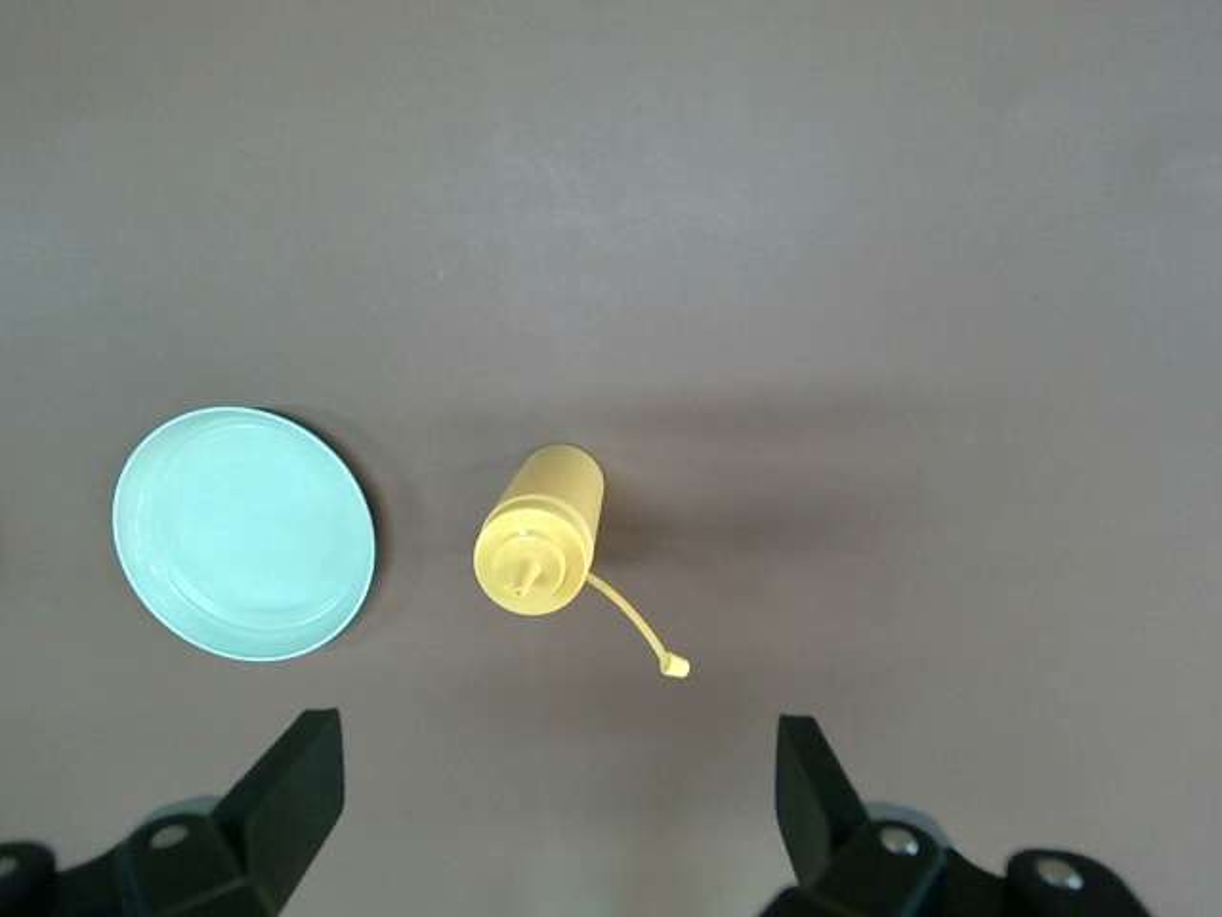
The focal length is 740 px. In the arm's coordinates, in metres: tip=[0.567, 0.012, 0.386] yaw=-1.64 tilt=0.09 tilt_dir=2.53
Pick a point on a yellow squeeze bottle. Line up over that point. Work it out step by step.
Yellow squeeze bottle: pixel (537, 539)
Where the gripper would land: (620, 441)
Error right in the image ~ -0.039 m
Error up in the image ~ -0.023 m
Image right, in the arm's axes = (cos(yaw), sin(yaw)) = (cos(-1.64), sin(-1.64)) = (-0.069, -0.998)
Image up, in the arm's axes = (-sin(yaw), cos(yaw)) = (0.998, -0.069)
Move = error right * image right + error up * image up = -0.039 * (-0.069, -0.998) + (-0.023) * (0.998, -0.069) = (-0.020, 0.041) m
New position = tip + move = (0.567, 0.012) + (-0.020, 0.041) = (0.547, 0.053) m
Distance to move = sqrt((-0.020)**2 + 0.041**2) = 0.046 m
Lined up before the move (within 0.02 m)? 0.046 >= 0.02, so no
